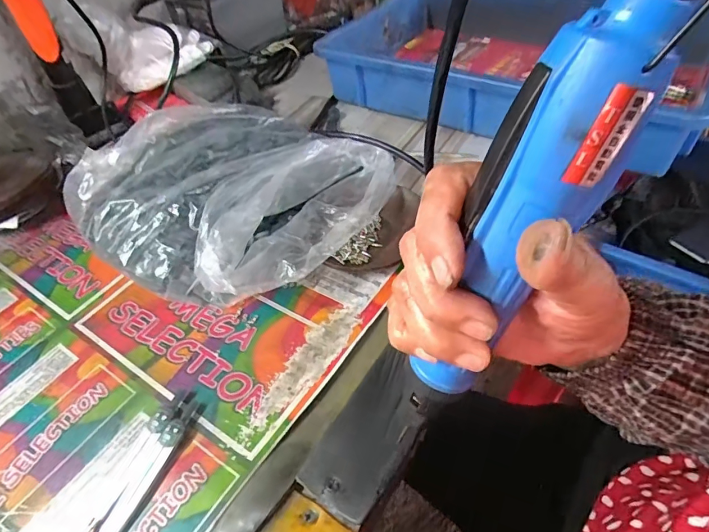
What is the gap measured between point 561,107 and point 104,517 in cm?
32.9

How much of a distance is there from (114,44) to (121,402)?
0.507 meters

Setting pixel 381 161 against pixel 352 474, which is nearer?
pixel 352 474

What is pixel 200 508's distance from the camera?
0.274 m

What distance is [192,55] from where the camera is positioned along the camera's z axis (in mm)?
676

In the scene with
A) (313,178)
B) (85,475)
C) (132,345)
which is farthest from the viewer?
(313,178)

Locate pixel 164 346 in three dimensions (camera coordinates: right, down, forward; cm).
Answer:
(-15.4, 6.6, 36.3)

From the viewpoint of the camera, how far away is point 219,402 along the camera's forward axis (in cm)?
32.3

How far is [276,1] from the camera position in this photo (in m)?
0.756

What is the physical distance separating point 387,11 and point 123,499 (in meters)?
0.699

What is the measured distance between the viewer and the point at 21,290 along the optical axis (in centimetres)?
42.6

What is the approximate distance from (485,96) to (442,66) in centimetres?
29.4

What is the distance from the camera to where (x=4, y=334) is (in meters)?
0.390

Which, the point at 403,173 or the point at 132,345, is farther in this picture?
the point at 403,173

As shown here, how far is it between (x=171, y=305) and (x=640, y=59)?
37.2cm

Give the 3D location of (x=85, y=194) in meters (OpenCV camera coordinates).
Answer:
(-0.258, -0.068, 0.426)

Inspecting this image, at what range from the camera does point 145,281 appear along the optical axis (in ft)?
1.322

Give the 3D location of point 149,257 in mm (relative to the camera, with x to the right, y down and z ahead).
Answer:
(-183, -7, 397)

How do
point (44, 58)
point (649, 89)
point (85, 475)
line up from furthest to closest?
point (44, 58) → point (85, 475) → point (649, 89)

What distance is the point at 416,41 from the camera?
2.344 feet

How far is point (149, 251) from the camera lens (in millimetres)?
397

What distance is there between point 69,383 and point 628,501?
0.436m

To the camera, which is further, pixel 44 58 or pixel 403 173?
pixel 44 58
